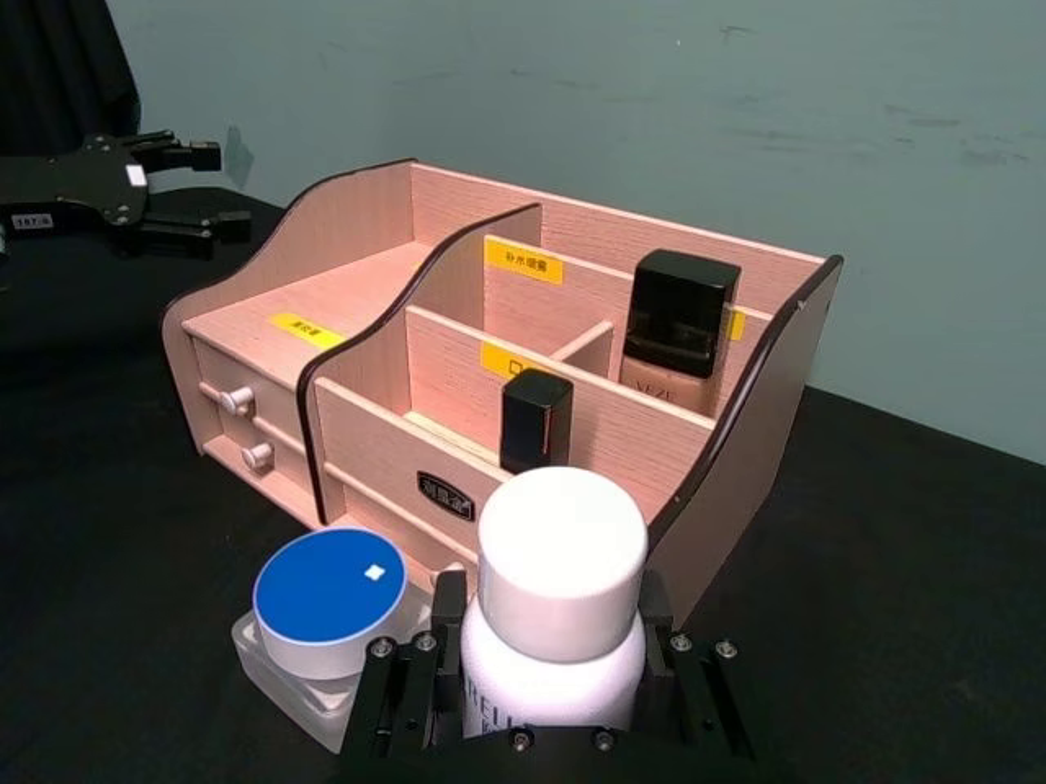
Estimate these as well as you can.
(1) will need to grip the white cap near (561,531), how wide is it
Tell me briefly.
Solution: Side to side, the width of the white cap near (561,531) is about 3.1cm.
